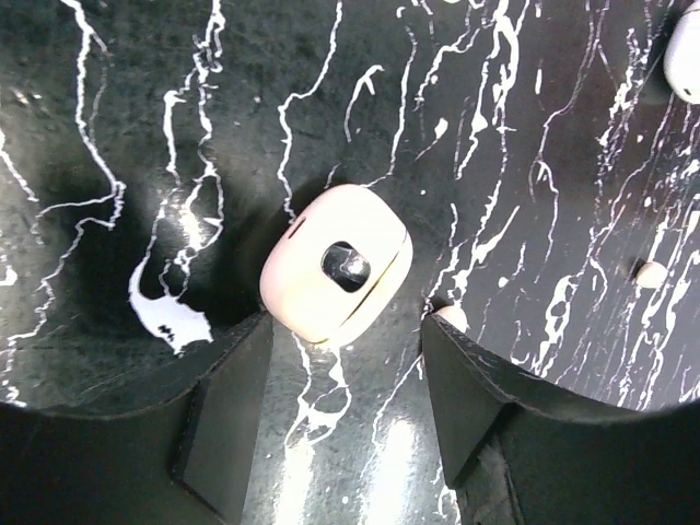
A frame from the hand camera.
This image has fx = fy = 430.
the white earbud at (681, 60) left-right offset relative to the gripper: Right 17.5 cm.
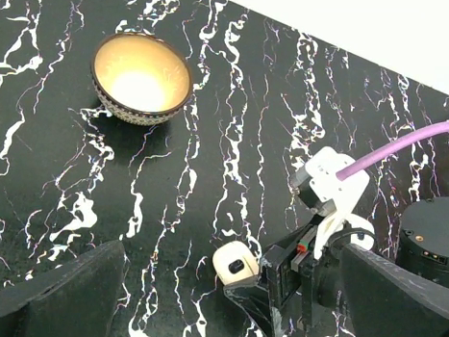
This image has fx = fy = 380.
the brass-coloured bowl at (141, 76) left-right offset relative to the gripper: Left 11.2 cm.
